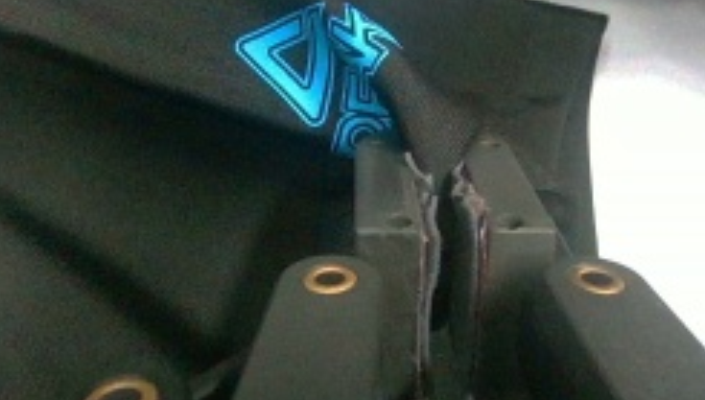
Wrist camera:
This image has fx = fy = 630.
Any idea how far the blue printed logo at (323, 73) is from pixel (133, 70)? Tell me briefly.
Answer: Estimated: 4.1 cm.
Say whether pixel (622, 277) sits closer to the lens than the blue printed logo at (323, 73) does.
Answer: Yep.
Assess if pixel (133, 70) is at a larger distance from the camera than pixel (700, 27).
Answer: Nope.
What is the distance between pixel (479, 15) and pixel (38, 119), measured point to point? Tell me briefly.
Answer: Straight line: 10.7 cm.
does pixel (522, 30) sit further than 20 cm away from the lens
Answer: Nope.
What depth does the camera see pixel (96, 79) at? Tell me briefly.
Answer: Roughly 14.1 cm from the viewpoint.
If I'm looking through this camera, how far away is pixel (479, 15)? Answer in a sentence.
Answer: I'd estimate 15.4 cm.
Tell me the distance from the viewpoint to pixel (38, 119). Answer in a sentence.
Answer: Pixel (38, 119) sits about 14.2 cm away.
